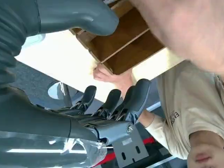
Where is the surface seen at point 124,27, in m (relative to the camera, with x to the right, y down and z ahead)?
(0.019, -0.090, 0.240)

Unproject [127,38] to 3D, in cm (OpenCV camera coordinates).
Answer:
(2.4, -6.7, 22.3)

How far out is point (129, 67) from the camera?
0.240 m

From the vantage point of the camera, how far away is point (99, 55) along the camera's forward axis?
0.774 ft

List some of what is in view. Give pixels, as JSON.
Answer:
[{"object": "box", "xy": [122, 45]}]

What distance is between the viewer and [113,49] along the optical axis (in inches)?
8.96

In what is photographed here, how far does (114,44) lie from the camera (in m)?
0.232

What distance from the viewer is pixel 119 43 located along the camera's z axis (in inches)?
8.94

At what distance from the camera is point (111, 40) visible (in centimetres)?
23.9

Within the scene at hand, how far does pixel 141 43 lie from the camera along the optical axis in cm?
24.8

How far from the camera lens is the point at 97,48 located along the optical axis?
0.804 feet
